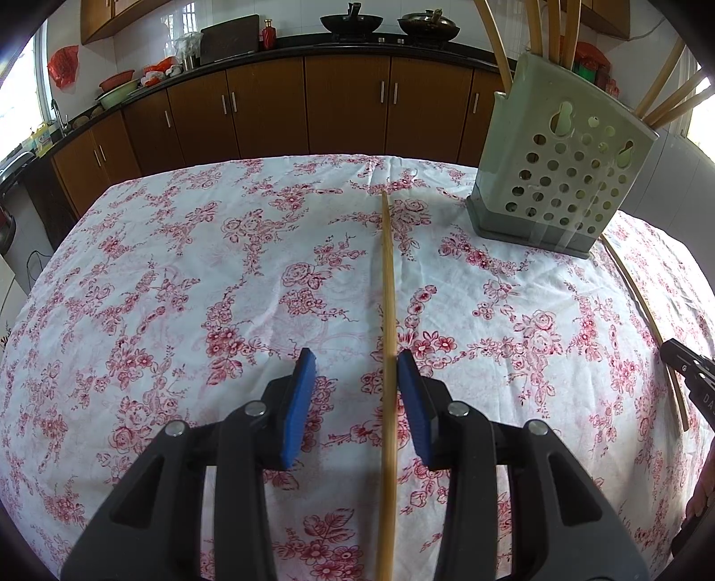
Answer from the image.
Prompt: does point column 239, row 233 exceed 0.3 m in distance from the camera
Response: No.

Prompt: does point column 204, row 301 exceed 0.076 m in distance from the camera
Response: Yes.

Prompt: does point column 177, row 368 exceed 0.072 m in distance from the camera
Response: Yes.

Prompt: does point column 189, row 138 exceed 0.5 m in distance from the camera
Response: Yes.

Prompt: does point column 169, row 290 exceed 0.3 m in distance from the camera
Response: No.

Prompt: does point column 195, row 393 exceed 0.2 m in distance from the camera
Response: No.

